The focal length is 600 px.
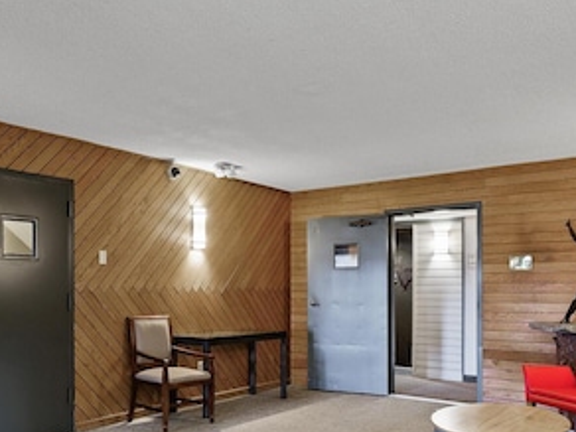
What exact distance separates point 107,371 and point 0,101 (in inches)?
97.7

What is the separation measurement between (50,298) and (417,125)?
3222mm

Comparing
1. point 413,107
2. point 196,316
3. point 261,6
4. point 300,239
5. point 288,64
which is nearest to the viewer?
point 261,6

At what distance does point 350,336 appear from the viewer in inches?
284

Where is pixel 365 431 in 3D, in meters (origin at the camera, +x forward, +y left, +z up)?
(5.18, -0.65, -1.85)

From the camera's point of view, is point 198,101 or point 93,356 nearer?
point 198,101

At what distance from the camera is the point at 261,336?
621 centimetres

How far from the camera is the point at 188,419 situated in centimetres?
537

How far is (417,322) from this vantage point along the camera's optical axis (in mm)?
8714

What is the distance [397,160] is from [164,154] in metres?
2.29

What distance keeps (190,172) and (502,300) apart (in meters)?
3.44

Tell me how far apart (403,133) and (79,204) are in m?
2.75

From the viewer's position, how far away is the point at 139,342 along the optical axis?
526 centimetres

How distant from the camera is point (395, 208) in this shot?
23.8 feet

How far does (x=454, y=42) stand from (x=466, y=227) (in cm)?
527

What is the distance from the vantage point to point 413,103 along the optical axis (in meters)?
4.47

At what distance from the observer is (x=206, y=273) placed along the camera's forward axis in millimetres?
6400

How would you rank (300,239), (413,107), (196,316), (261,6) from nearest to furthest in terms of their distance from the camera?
(261,6), (413,107), (196,316), (300,239)

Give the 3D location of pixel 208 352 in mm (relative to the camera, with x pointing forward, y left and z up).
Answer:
(5537, 763, -1287)

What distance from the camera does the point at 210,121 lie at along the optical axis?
468 cm

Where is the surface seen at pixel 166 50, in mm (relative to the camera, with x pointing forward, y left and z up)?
(3280, 666, 876)

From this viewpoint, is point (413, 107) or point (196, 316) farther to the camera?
point (196, 316)

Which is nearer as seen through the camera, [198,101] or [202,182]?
[198,101]
